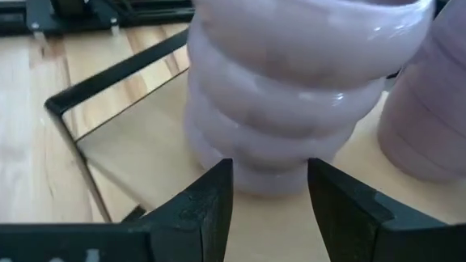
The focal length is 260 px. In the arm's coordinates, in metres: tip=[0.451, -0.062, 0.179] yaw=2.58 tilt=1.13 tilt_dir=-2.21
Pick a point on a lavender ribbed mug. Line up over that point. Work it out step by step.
Lavender ribbed mug: pixel (446, 117)
Going straight down, the gripper lands at: (274, 167)
Gap right in the picture ≈ 0.094 m
Gap up in the picture ≈ 0.035 m
Picture right, in the arm's axes = (cos(yaw), sin(yaw)) = (cos(2.58), sin(2.58)) = (-0.846, 0.533)
Picture up, in the arm's axes = (-sin(yaw), cos(yaw)) = (-0.533, -0.846)
Move = gap right × picture right + gap up × picture up = 0.094 × (-0.846, 0.533) + 0.035 × (-0.533, -0.846) = (-0.098, 0.020) m
New position = tip + move = (0.451, -0.062) + (-0.098, 0.020) = (0.353, -0.042) m
Length of the move = √((-0.098)² + 0.020²) = 0.100 m
Lined up before the move (within 0.02 m)? 0.100 ≥ 0.02, so no
